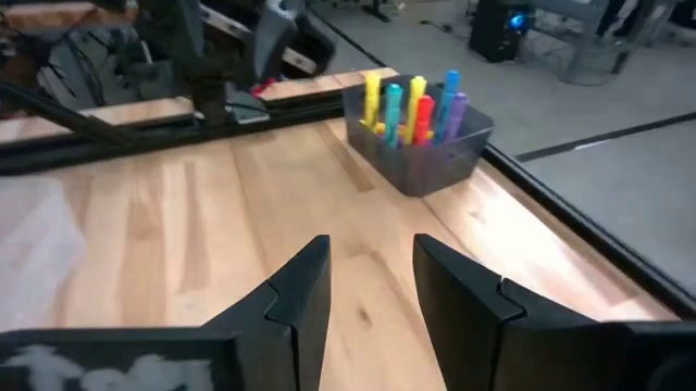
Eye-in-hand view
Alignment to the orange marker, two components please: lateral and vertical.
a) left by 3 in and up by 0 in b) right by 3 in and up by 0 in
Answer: b
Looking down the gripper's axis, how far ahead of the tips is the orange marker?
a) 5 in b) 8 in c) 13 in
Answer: c
